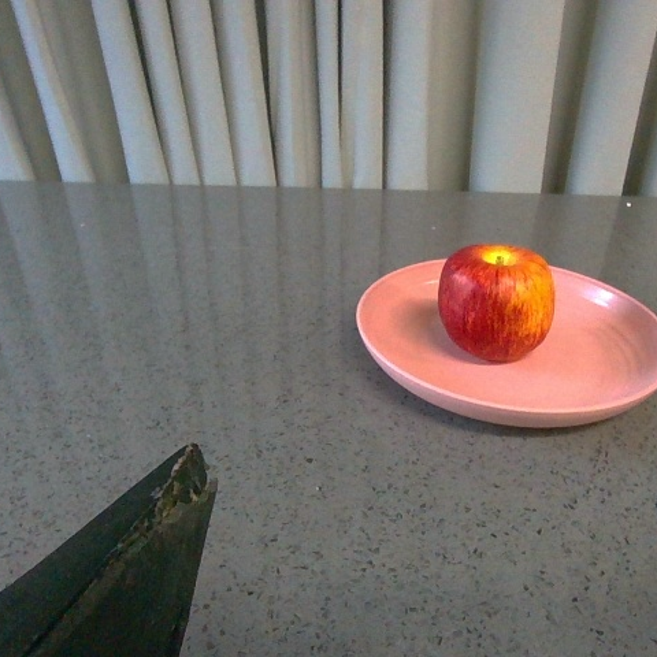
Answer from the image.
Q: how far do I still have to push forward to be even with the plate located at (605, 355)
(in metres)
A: 0.216 m
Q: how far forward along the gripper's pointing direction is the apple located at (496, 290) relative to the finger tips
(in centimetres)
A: 20.3 cm
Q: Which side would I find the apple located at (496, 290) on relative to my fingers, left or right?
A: right
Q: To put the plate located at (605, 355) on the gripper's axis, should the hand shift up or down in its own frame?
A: down
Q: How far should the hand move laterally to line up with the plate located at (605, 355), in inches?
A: 5.4 in to the right
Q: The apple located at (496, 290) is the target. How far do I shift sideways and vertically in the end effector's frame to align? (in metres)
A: 0.059 m to the right, 0.063 m down
